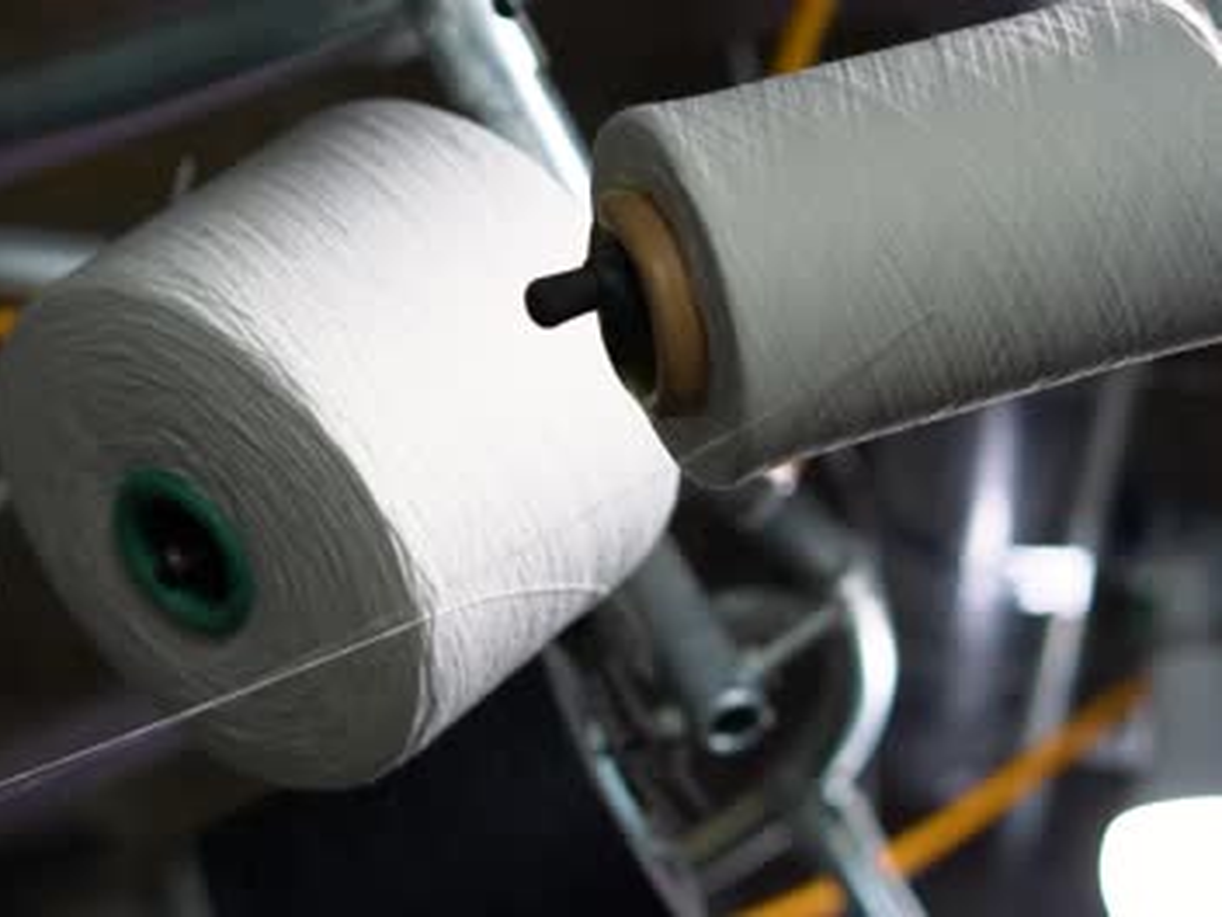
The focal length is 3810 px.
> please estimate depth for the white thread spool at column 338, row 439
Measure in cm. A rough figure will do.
102 cm
